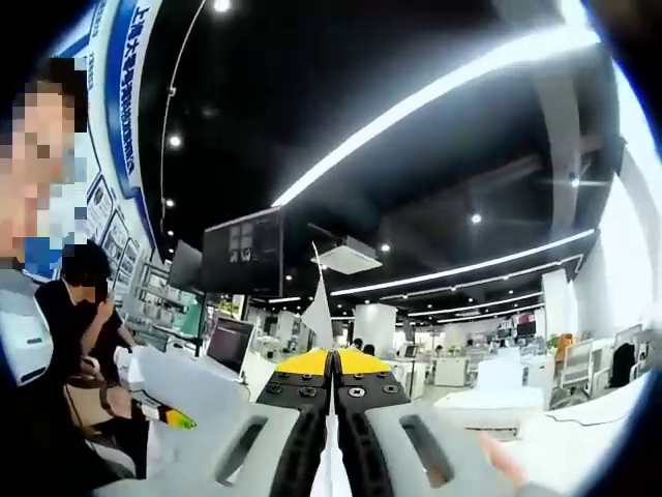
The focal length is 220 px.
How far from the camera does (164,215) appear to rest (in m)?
3.382

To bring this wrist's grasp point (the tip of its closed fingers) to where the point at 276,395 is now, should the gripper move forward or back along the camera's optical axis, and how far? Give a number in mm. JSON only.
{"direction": "back", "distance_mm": 57}

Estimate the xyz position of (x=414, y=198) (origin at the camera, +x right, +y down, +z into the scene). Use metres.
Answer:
(1.059, -0.678, 2.597)

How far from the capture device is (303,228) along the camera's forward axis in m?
3.485

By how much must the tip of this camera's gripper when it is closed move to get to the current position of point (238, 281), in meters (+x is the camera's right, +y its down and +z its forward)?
(-0.411, 0.073, 0.744)

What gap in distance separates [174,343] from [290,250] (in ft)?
9.536

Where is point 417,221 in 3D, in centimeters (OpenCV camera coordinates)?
(124.1, -43.7, 296.6)

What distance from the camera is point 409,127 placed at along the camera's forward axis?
5.788 ft

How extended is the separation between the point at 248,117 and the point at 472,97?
7.043 feet

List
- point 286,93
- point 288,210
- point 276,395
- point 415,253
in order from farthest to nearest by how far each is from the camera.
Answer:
point 415,253 → point 288,210 → point 286,93 → point 276,395

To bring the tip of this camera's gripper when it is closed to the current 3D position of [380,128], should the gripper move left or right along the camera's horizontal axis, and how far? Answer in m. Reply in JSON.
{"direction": "right", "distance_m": 0.348}

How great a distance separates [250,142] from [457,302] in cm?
615.5

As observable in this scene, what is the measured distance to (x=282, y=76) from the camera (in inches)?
54.52

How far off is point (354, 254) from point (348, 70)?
255.7cm

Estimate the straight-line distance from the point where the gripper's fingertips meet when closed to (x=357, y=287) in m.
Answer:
4.827

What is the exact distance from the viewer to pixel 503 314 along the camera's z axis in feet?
14.812

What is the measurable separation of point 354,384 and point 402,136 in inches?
88.97

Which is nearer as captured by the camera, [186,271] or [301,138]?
[186,271]

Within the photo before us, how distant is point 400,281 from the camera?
4534mm

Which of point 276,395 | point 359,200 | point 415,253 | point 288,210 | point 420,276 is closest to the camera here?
point 276,395

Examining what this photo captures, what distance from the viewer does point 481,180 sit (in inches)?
82.15

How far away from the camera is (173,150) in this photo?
205.7 cm

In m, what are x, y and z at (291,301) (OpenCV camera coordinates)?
(-1.019, 1.278, 5.353)

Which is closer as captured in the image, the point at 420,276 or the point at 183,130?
the point at 183,130

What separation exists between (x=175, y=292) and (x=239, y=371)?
4.426 meters

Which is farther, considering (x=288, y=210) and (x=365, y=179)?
(x=288, y=210)

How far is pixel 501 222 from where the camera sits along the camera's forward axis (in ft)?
8.494
